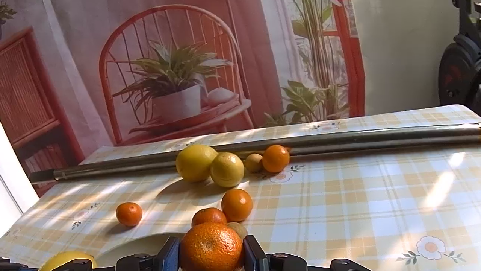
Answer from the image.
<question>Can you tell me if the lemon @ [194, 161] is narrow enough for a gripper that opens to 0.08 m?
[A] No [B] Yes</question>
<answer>B</answer>
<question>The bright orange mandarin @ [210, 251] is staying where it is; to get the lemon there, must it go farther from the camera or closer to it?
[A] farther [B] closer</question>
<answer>B</answer>
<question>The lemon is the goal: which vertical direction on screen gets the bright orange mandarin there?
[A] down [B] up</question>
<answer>B</answer>
